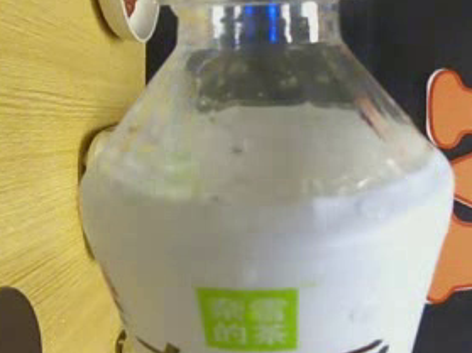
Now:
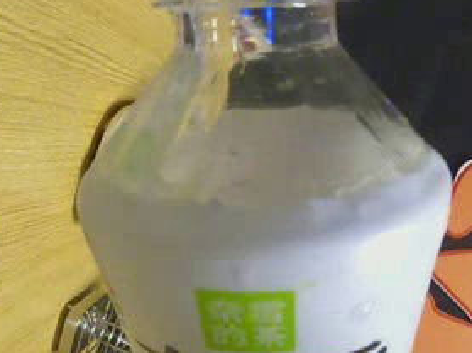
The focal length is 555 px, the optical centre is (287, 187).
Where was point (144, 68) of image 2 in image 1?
[103, 94]
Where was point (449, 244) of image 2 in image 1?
[449, 159]
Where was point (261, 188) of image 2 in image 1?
moved
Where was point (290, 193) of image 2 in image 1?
moved
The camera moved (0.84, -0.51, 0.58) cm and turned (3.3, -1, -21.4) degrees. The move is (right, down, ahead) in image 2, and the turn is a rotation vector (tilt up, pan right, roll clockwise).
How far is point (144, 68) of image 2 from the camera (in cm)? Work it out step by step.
Match in image 1: (103, 94)
Lens distortion: too large to triangulate
Depth ≈ 61.1 cm
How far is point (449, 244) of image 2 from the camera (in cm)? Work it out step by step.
Match in image 1: (449, 159)
Lens distortion: too large to triangulate
Depth ≈ 74.2 cm
